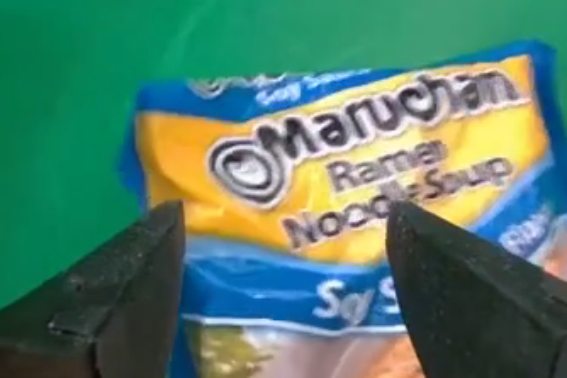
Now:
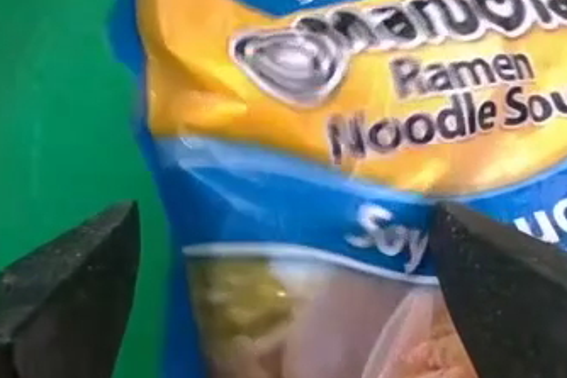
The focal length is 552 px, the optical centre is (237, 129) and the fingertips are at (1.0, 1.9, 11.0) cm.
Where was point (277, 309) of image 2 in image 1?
[249, 364]
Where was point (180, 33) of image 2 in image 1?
[169, 156]
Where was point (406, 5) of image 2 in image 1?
[342, 111]
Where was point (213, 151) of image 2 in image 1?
[200, 246]
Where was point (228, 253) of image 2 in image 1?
[212, 323]
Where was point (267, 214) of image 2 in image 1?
[242, 293]
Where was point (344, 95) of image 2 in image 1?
[293, 196]
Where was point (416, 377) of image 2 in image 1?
out of view
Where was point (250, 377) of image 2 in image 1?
out of view
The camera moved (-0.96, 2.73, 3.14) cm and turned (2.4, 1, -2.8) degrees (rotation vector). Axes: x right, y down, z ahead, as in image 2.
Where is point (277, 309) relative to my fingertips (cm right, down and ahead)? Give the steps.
In image 1: (249, 364)
Lens distortion: small
Without the rotation = (249, 364) rotated by (-2.4, -1, 2.8) degrees = (227, 392)
Disparity in y = 392 − 309 = 83 px
Pixels from centre = 392 − 129 = 263 px
Depth = (focal length × move down − pixels from centre × move ahead) ÷ disparity = (552 × 2.73 − 263 × 3.14) ÷ 83 = (1506.96 − 825.82) ÷ 83 = 681.14 ÷ 83 = 8.2 cm
Right of the camera = (x − centre x) × depth ÷ focal length = (277 − 237) × 8.2 ÷ 552 = 0.6 cm
Down from the camera = (y − centre y) × depth ÷ focal length = (309 − 129) × 8.2 ÷ 552 = 2.7 cm
Offset = (right, down, depth) − fingertips = (0.6, 2.7, 8.2) − (1.0, 1.9, 11.0) = (-0.4, 0.8, -2.8) cm
Between the fingers? maybe
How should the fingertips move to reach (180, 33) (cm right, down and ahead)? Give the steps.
In image 1: (169, 156)
Lens distortion: small
Without the rotation = (169, 156) rotated by (-2.4, -1, 2.8) degrees = (157, 176)
Disparity in y = 176 − 33 = 143 px
Pixels from centre = 176 − 129 = 47 px
Depth = (focal length × move down − pixels from centre × move ahead) ÷ disparity = (552 × 2.73 − 47 × 3.14) ÷ 143 = (1506.96 − 147.58) ÷ 143 = 1359.38 ÷ 143 = 9.5 cm
Right of the camera = (x − centre x) × depth ÷ focal length = (180 − 237) × 9.5 ÷ 552 = -1.0 cm
Down from the camera = (y − centre y) × depth ÷ focal length = (33 − 129) × 9.5 ÷ 552 = -1.7 cm
Offset = (right, down, depth) − fingertips = (-1.0, -1.7, 9.5) − (1.0, 1.9, 11.0) = (-2.0, -3.6, -1.5) cm
Between the fingers? no
